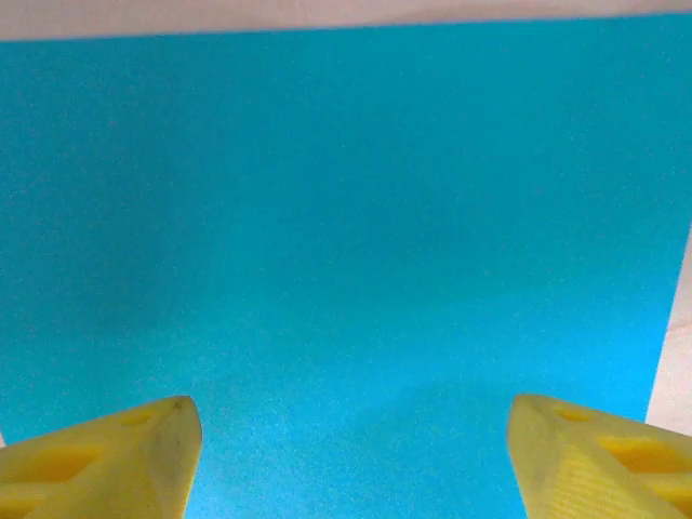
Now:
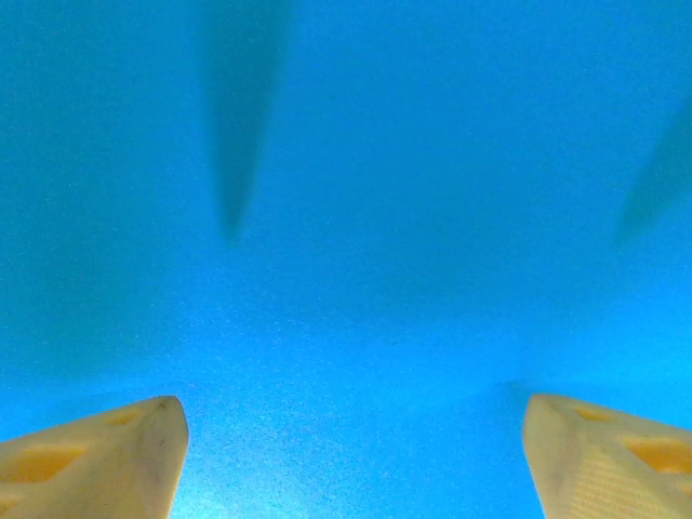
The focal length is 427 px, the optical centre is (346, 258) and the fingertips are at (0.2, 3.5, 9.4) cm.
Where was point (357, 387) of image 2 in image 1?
[358, 384]
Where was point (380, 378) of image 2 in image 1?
[377, 375]
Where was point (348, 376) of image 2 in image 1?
[350, 374]
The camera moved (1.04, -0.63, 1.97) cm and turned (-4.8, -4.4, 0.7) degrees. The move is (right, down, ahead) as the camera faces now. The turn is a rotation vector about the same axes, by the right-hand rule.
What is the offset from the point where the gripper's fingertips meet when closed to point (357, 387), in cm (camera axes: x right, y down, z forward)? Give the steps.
In image 1: (358, 384)
Lens distortion: small
With the camera's turn undone = (358, 384) rotated by (4.8, 4.4, -0.7) degrees = (392, 346)
Disparity in y = 346 - 387 = -41 px
Pixels from centre = 346 - 258 = 88 px
Depth = (focal length · move down - pixels from centre · move ahead) / disparity = (427 · (-0.63) - 88 · 1.97) / (-41) = (-269.01 - 173.36) / (-41) = -442.37 / (-41) = 10.8 cm
Right of the camera = (x - centre x) · depth / focal length = (357 - 346) · 10.8 / 427 = 0.3 cm
Down from the camera = (y - centre y) · depth / focal length = (387 - 258) · 10.8 / 427 = 3.3 cm
From the fingertips = (right, down, depth) - fingertips = (0.3, 3.3, 10.8) - (0.2, 3.5, 9.4) = (0.1, -0.2, 1.4) cm
Between the fingers? maybe
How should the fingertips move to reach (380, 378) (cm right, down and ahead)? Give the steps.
In image 1: (377, 375)
Lens distortion: small
With the camera's turn undone = (377, 375) rotated by (4.8, 4.4, -0.7) degrees = (411, 338)
Disparity in y = 338 - 378 = -40 px
Pixels from centre = 338 - 258 = 80 px
Depth = (focal length · move down - pixels from centre · move ahead) / disparity = (427 · (-0.63) - 80 · 1.97) / (-40) = (-269.01 - 157.6) / (-40) = -426.61 / (-40) = 10.7 cm
Right of the camera = (x - centre x) · depth / focal length = (380 - 346) · 10.7 / 427 = 0.9 cm
Down from the camera = (y - centre y) · depth / focal length = (378 - 258) · 10.7 / 427 = 3.0 cm
From the fingertips = (right, down, depth) - fingertips = (0.9, 3.0, 10.7) - (0.2, 3.5, 9.4) = (0.7, -0.5, 1.3) cm
Between the fingers? maybe
